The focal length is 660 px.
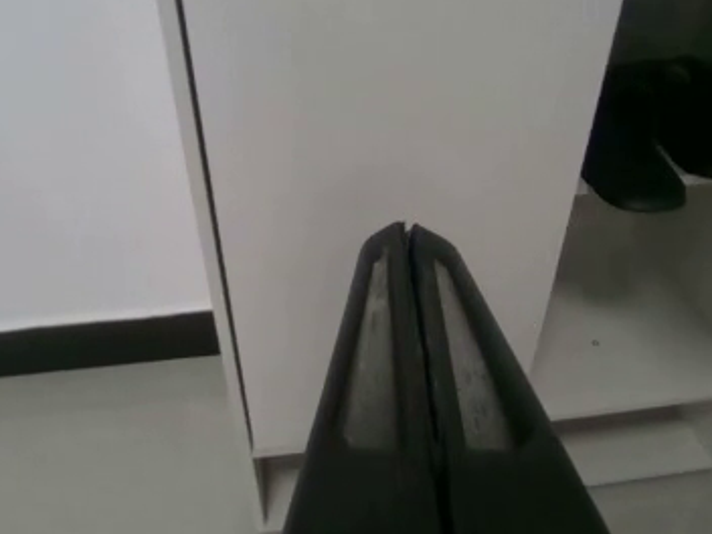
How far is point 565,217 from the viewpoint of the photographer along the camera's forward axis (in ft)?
1.750

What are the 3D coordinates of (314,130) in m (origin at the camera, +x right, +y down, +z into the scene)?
(-0.028, -0.091, 0.445)

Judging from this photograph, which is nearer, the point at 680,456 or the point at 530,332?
the point at 530,332

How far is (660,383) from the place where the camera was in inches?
29.46

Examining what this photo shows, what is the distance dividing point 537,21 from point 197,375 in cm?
69.6

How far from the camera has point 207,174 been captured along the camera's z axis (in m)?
0.449

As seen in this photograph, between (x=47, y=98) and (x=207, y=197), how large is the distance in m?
0.385

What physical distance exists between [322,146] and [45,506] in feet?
2.044

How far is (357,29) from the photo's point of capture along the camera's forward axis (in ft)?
1.339

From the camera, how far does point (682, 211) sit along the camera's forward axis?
2.788 ft

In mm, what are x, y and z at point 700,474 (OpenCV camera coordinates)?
(443, 266, 847)

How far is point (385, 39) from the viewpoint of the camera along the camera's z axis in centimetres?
41.5

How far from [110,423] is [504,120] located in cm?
68.1

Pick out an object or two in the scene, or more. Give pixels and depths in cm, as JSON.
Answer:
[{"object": "black slippers", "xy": [660, 136], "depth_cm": 67.9}]

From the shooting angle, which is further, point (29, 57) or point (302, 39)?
point (29, 57)

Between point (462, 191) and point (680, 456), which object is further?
point (680, 456)

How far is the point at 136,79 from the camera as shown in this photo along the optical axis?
2.378 feet

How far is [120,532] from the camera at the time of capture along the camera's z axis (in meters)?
0.778
